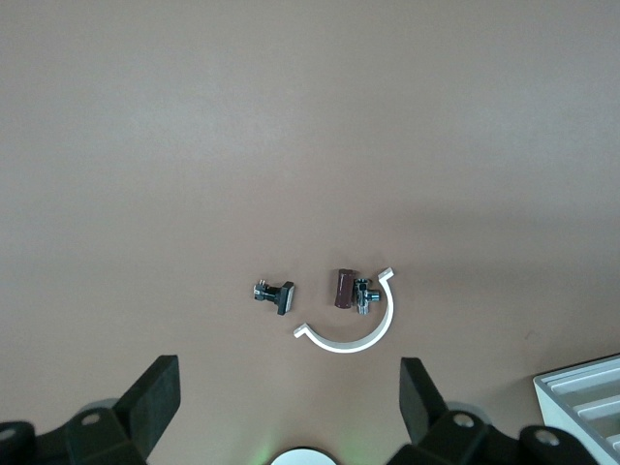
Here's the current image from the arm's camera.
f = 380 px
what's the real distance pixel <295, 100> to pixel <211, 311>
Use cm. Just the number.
38.4

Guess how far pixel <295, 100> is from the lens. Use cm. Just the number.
58.6

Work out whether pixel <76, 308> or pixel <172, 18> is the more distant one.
pixel <76, 308>

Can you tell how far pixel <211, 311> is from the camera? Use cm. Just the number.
66.0

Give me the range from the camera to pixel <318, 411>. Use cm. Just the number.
68.8

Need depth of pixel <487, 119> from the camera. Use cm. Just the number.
57.9

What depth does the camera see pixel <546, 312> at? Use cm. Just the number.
63.3

